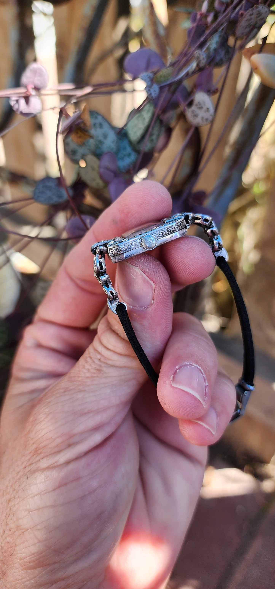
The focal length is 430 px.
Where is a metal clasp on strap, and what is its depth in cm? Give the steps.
Pixel: (241, 397)
Edges: (233, 420), (245, 381)
Span in the image = sqrt((245 - 233)**2 + (420 - 381)**2) = 41 px
True span ~ 1.6 cm
Distance = focal length * true span / span in the image = 430 * 1.6 / 41 = 16.8 cm
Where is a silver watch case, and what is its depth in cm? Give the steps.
Pixel: (145, 238)
Edges: (94, 254), (187, 223)
Span in the image = sqrt((187 - 94)**2 + (254 - 223)**2) = 98 px
True span ~ 3.1 cm
Distance = focal length * true span / span in the image = 430 * 3.1 / 98 = 13.6 cm
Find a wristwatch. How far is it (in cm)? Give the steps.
Pixel: (151, 243)
Edges: (130, 232), (252, 389)
Span in the image = sqrt((252 - 130)**2 + (389 - 232)**2) = 199 px
True span ~ 6.6 cm
Distance = focal length * true span / span in the image = 430 * 6.6 / 199 = 14.3 cm
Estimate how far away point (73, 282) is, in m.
0.194
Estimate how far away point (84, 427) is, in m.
0.154
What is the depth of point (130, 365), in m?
0.157
